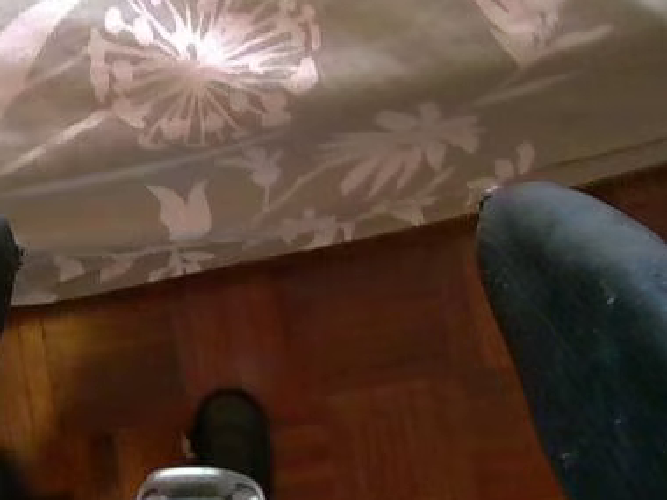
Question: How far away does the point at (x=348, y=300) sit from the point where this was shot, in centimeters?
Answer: 68.0 centimeters from the camera.

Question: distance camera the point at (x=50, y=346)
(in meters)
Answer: Looks like 0.665 meters.

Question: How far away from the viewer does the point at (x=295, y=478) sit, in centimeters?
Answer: 67.5 centimeters.

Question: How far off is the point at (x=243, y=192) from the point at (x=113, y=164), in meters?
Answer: ~0.073 meters

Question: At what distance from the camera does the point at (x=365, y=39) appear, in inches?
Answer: It's about 10.8 inches away.

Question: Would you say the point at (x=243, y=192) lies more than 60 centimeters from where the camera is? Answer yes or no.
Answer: No

